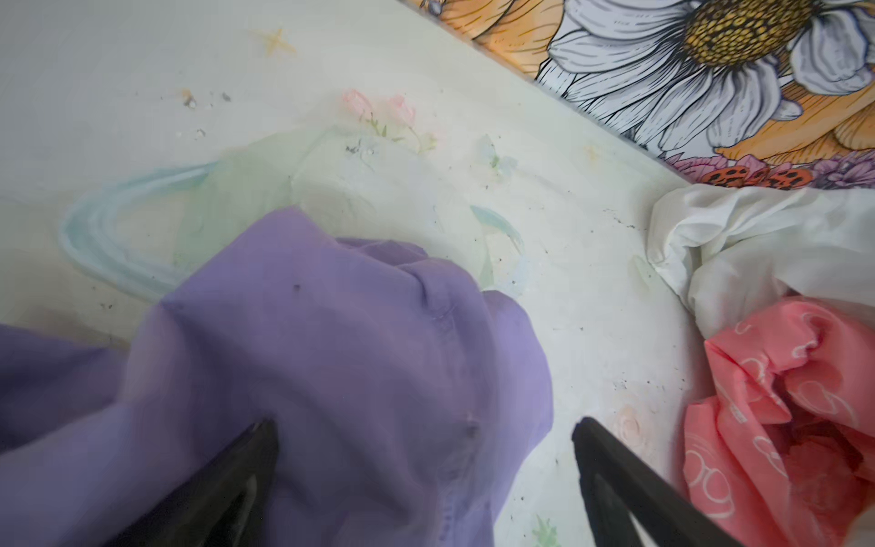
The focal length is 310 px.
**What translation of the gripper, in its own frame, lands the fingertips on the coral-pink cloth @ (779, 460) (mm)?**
Right by 261 mm, then down by 135 mm, then forward by 77 mm

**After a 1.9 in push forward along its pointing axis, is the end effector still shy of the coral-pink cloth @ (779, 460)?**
Yes

